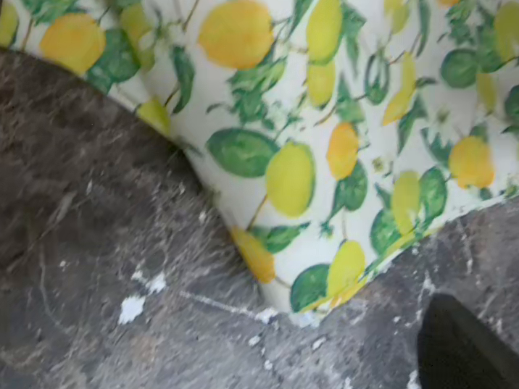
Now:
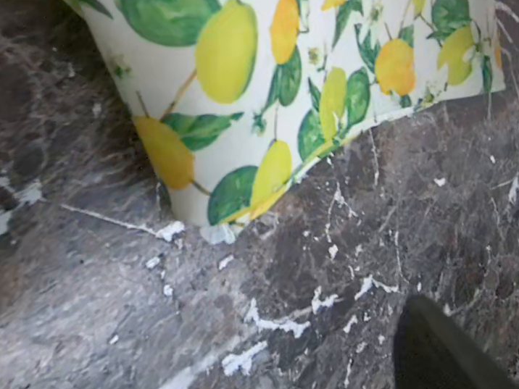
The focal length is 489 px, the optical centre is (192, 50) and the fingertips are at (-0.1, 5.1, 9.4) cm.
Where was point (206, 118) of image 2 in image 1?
[279, 228]
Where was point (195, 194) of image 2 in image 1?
[278, 287]
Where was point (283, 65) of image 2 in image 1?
[344, 179]
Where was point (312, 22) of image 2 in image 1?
[372, 138]
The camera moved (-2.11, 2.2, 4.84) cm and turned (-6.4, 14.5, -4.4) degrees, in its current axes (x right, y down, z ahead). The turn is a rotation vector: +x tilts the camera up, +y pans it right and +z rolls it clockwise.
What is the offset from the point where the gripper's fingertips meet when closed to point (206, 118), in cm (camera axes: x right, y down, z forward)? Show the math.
In image 1: (279, 228)
Lens distortion: small
Without the rotation = (279, 228) rotated by (6.4, -14.5, 4.4) degrees = (142, 168)
Shift in x = 142 − 206 = -64 px
Pixels from centre = 142 − 192 = -50 px
Depth = (focal length × move right − pixels from centre × move ahead) ÷ shift = (489 × (-2.11) − (-50) × 4.84) ÷ (-64) = (-1031.79 − (-242)) ÷ (-64) = -789.79 ÷ (-64) = 12.3 cm
Right of the camera = (x − centre x) × depth ÷ focal length = (206 − 192) × 12.3 ÷ 489 = 0.4 cm
Down from the camera = (y − centre y) × depth ÷ focal length = (118 − 50) × 12.3 ÷ 489 = 1.7 cm
From the fingertips = (right, down, depth) − fingertips = (0.4, 1.7, 12.3) − (-0.1, 5.1, 9.4) = (0.5, -3.4, 2.9) cm
If I closed now, would that point be between the fingertips? no
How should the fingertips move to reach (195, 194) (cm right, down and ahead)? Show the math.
In image 1: (278, 287)
Lens distortion: small
Without the rotation = (278, 287) rotated by (6.4, -14.5, 4.4) degrees = (137, 222)
Shift in x = 137 − 195 = -58 px
Pixels from centre = 137 − 192 = -55 px
Depth = (focal length × move right − pixels from centre × move ahead) ÷ shift = (489 × (-2.11) − (-55) × 4.84) ÷ (-58) = (-1031.79 − (-266.2)) ÷ (-58) = -765.59 ÷ (-58) = 13.2 cm
Right of the camera ≈ 0.1 cm
Down from the camera ≈ 3.6 cm
From the fingertips = (right, down, depth) − fingertips = (0.1, 3.6, 13.2) − (-0.1, 5.1, 9.4) = (0.2, -1.5, 3.8) cm
If I closed now, would that point be between the fingertips? no
